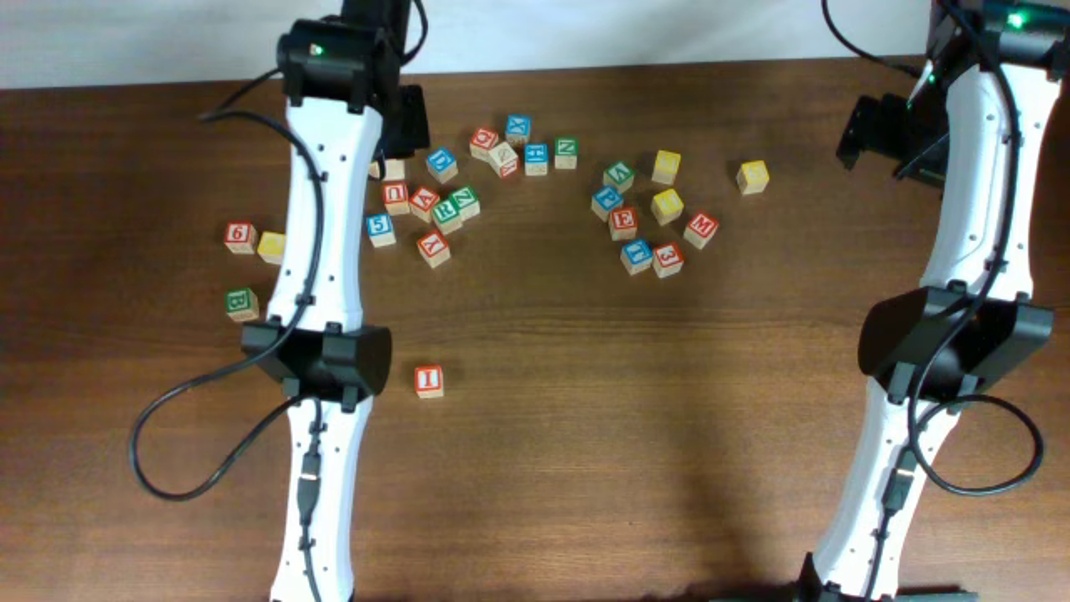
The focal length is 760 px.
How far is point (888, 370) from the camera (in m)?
0.615
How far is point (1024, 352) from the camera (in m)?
0.561
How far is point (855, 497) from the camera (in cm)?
66.6
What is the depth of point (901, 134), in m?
0.740
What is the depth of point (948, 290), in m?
0.550
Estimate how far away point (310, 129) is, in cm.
58.4
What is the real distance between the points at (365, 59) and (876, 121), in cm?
50.7
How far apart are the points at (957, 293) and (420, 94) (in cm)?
51.4
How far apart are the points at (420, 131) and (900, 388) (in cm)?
49.8
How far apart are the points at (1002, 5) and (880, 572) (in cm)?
47.4
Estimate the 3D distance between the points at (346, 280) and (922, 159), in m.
0.559
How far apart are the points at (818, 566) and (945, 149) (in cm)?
40.9
